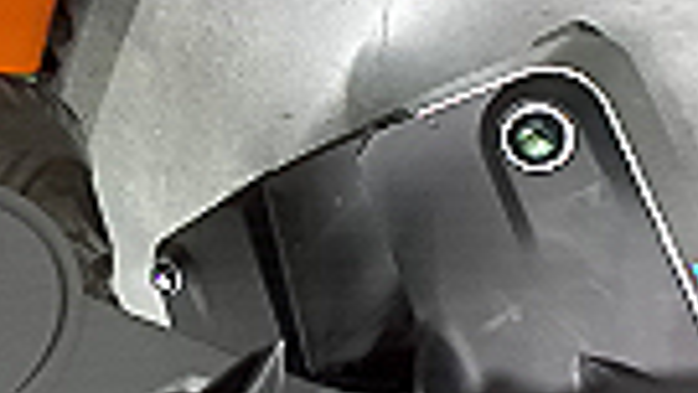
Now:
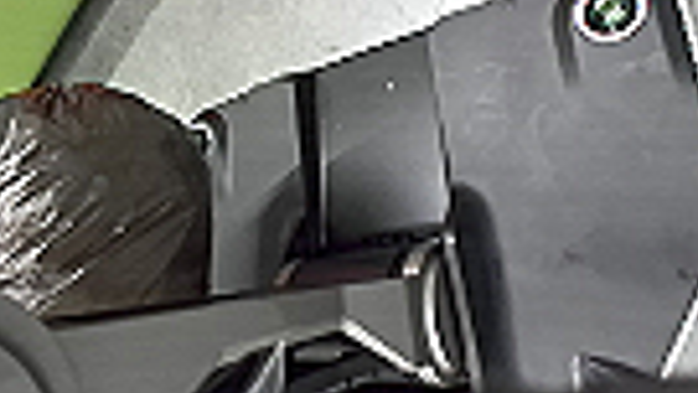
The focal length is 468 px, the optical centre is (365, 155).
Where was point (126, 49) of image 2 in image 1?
[89, 136]
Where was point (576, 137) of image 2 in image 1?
[530, 274]
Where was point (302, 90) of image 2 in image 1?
[251, 214]
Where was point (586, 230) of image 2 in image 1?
[560, 373]
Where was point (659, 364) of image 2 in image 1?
out of view
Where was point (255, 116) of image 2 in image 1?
[213, 246]
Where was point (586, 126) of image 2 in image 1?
[539, 263]
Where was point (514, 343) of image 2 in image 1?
out of view
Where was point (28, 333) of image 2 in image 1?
out of view
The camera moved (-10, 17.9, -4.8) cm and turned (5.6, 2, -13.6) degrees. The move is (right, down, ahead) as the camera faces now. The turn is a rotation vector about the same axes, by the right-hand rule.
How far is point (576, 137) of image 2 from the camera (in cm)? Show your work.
Match in image 1: (530, 274)
Lens distortion: small
Without the rotation = (530, 274) rotated by (-5.6, -2, 13.6) degrees = (479, 357)
Parallax in y = 357 - 137 = 220 px
Pixels from centre = 357 - 155 = 202 px
Depth = (focal length * move down - pixels from centre * move ahead) / parallax = (468 * 17.9 - 202 * (-4.8)) / 220 = (8377.2 - (-969.6)) / 220 = 9346.8 / 220 = 42.5 cm
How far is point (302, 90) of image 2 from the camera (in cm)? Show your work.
Match in image 1: (251, 214)
Lens distortion: small
Without the rotation = (251, 214) rotated by (-5.6, -2, 13.6) degrees = (215, 230)
Parallax in y = 230 - 90 = 140 px
Pixels from centre = 230 - 155 = 75 px
Depth = (focal length * move down - pixels from centre * move ahead) / parallax = (468 * 17.9 - 75 * (-4.8)) / 140 = (8377.2 - (-360)) / 140 = 8737.2 / 140 = 62.4 cm
